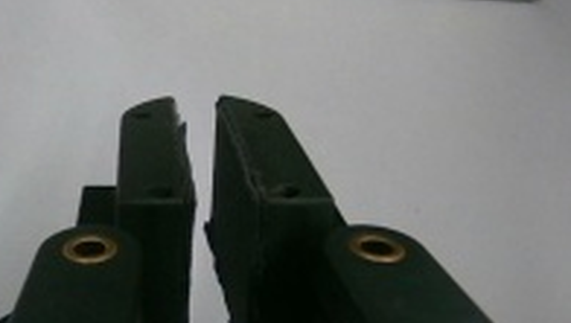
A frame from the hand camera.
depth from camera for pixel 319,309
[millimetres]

82 millimetres

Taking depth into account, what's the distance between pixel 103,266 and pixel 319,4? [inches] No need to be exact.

6 inches

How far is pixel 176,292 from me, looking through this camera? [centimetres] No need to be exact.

8 centimetres

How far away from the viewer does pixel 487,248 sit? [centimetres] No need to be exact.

17 centimetres

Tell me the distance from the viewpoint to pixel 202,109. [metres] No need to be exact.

0.17 metres

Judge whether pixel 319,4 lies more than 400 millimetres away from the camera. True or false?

False

